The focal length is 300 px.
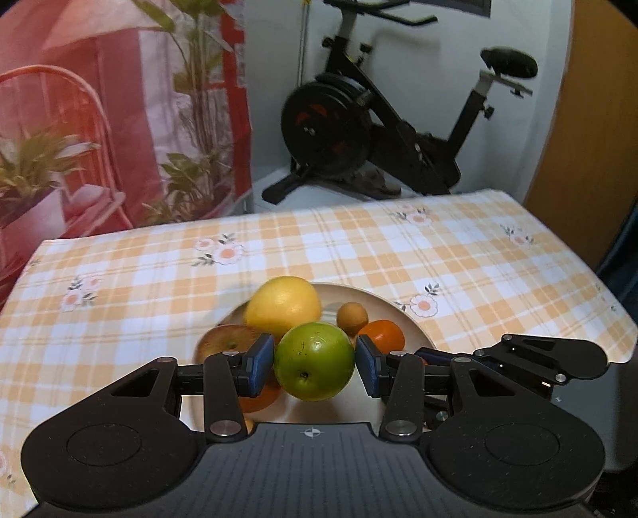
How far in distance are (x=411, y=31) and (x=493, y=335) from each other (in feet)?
4.42

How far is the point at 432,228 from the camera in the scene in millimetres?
396

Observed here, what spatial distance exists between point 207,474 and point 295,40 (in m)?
1.66

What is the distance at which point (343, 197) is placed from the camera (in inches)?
54.47

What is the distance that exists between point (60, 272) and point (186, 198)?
1.567 feet

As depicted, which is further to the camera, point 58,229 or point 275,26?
point 275,26

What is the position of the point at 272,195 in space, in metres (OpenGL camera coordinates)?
(-0.189, 0.348, -1.345)

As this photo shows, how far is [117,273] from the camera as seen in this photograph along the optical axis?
314 mm

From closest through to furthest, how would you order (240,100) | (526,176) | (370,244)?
(370,244) → (240,100) → (526,176)

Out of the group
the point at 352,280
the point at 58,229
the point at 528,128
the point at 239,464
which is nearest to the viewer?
the point at 239,464

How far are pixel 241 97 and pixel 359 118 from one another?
51.8cm

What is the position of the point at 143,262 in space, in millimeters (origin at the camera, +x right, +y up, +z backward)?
(-211, 9, -329)

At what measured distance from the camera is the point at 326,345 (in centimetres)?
13.9

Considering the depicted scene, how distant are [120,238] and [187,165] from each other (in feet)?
1.34

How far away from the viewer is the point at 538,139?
895mm

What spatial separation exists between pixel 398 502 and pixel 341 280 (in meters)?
0.28

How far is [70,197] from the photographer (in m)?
0.41

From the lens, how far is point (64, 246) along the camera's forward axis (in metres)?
0.35

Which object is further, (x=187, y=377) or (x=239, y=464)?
(x=187, y=377)

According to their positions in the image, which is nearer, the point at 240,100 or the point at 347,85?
the point at 240,100

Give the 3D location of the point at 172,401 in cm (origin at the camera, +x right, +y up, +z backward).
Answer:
(-4.2, -3.9, -7.7)

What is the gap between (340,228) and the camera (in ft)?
1.27

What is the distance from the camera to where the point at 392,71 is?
1.13m
